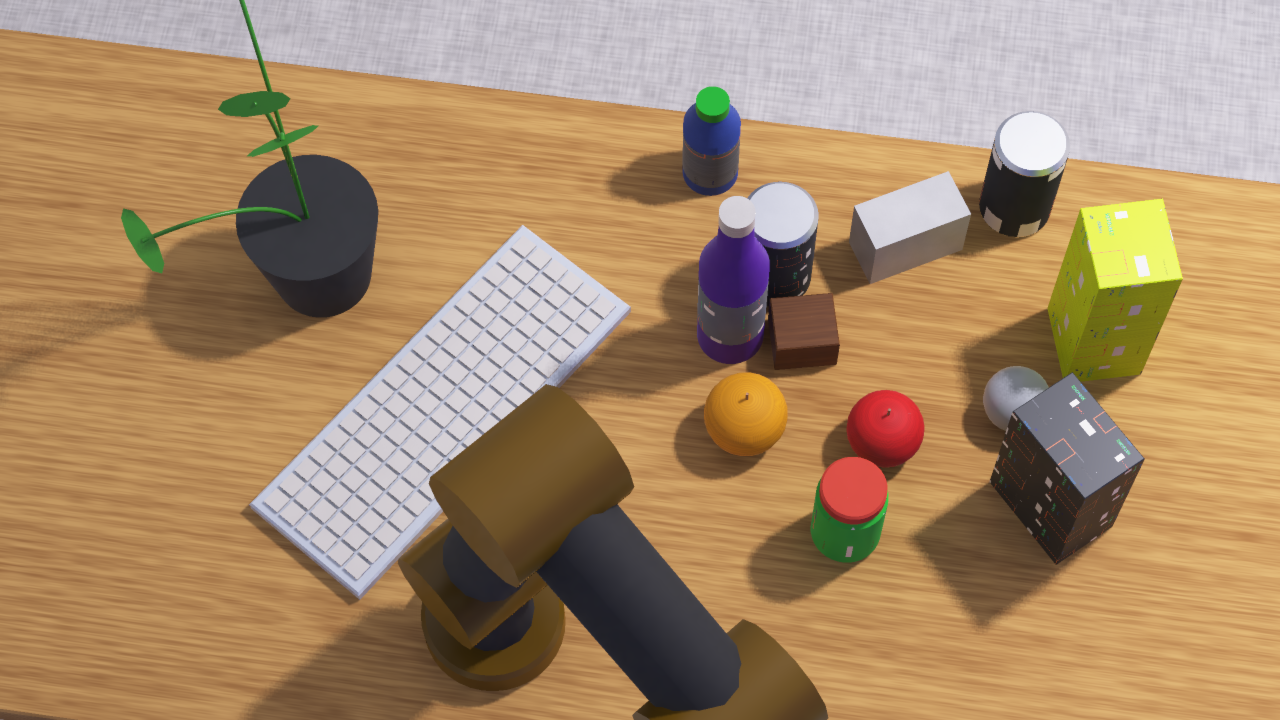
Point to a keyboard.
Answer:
(436,408)

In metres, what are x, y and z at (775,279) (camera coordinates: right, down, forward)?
(0.119, -0.071, 2.106)

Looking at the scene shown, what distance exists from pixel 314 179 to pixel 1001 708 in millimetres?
746

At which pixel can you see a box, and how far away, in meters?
[1065, 468], 1.924 meters

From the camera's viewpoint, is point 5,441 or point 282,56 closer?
point 5,441

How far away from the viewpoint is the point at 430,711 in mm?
2006

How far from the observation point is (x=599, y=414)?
6.949ft

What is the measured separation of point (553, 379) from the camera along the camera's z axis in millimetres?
2117

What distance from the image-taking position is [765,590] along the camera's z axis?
204.8cm

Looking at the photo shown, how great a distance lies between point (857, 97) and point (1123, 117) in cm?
33.6

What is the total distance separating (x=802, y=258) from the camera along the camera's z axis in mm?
2083

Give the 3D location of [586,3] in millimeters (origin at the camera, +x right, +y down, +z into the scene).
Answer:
(-69, -462, 3097)

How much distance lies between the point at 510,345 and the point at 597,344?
78 mm

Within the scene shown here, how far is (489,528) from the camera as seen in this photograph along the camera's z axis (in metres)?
1.518

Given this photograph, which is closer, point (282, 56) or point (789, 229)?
point (789, 229)

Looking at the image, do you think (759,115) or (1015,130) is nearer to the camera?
(1015,130)

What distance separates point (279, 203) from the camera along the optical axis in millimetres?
2083

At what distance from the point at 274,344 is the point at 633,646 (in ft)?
2.232

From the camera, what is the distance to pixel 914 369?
213.3 centimetres
